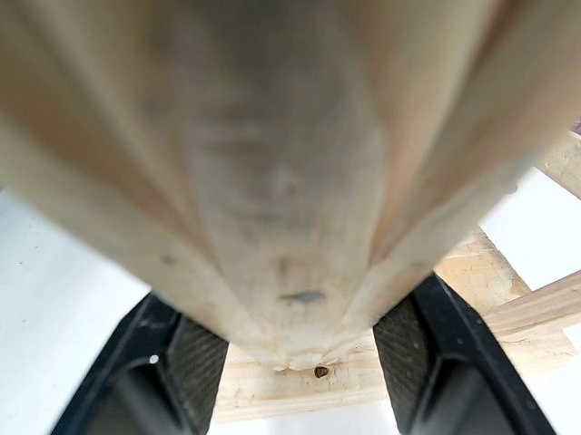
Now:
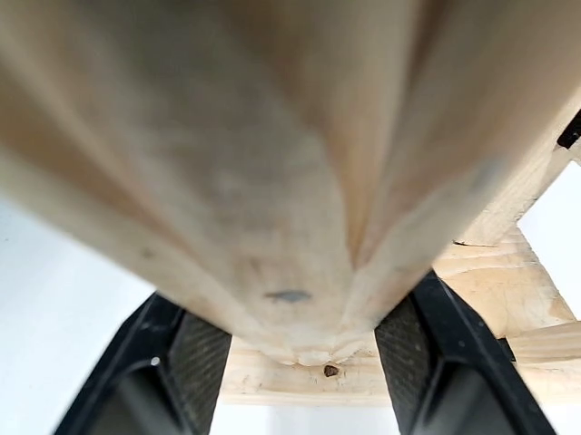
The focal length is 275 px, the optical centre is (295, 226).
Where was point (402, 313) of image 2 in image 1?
on the gripper
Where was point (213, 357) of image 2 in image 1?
on the gripper
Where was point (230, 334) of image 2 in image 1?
on the gripper
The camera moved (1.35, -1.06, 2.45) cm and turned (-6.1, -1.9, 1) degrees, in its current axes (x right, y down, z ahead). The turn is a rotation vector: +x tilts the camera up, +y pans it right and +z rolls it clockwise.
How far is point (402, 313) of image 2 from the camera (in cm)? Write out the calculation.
In image 1: it moves with the camera, so can't triangulate
Estimated depth ≈ 6.6 cm
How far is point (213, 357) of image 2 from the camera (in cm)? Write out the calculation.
In image 1: it moves with the camera, so can't triangulate
Estimated depth ≈ 7.3 cm
